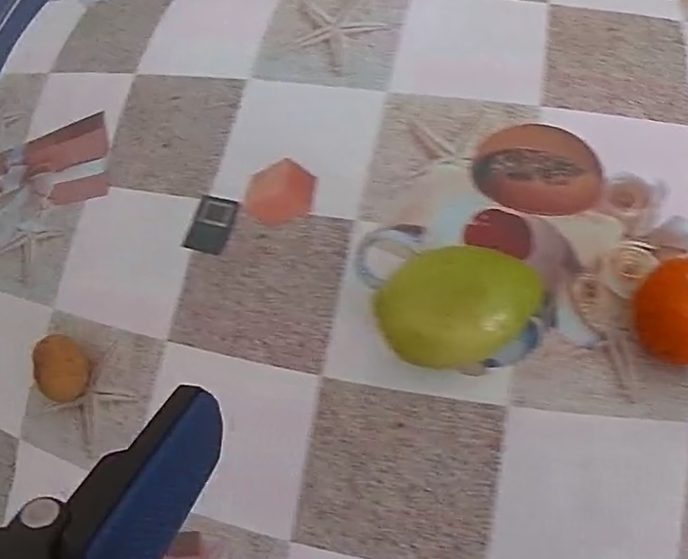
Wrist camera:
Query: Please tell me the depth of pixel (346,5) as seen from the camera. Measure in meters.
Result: 0.260
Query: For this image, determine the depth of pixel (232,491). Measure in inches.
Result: 7.8
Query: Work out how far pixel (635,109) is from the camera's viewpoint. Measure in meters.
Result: 0.212
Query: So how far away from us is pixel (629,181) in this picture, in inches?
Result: 8.0
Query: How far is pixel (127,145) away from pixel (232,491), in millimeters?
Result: 165
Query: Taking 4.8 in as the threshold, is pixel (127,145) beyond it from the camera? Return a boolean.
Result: true
